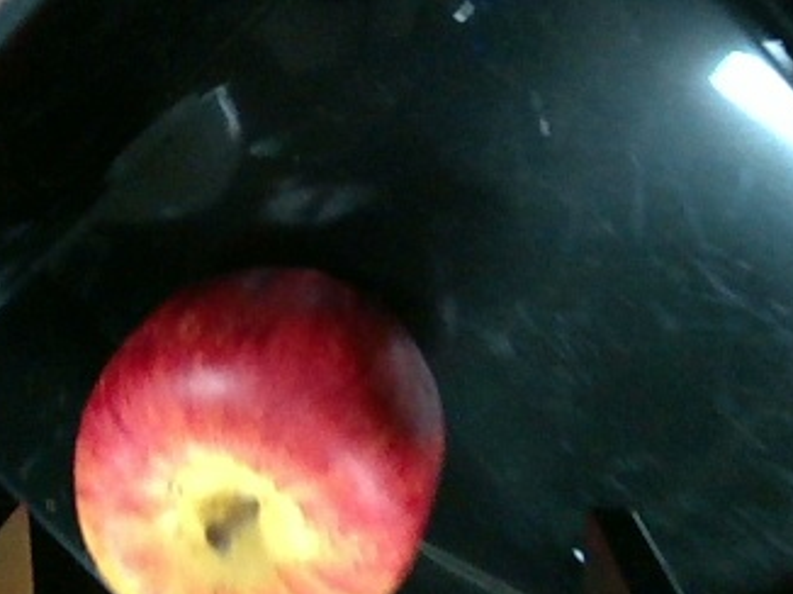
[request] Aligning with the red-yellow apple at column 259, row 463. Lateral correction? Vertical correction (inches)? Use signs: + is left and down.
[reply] +0.3, -0.7
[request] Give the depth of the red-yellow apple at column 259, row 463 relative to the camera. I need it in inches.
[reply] 6.3
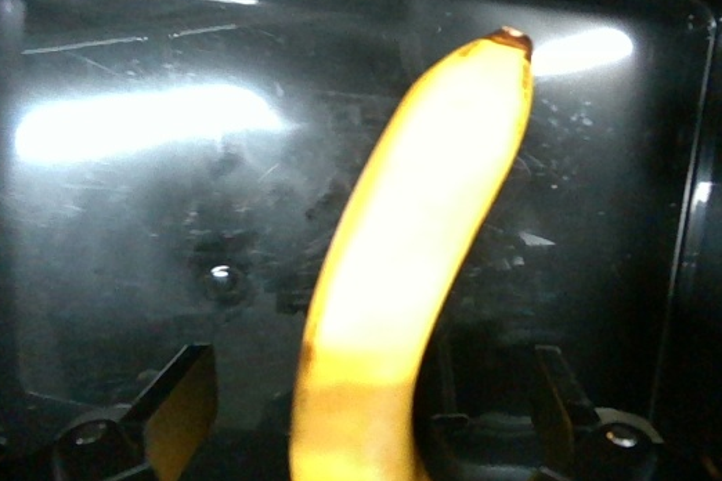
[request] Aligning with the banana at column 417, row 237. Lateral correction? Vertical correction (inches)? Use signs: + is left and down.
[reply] -0.5, -1.9
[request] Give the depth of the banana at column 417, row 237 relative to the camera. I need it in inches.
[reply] 5.5
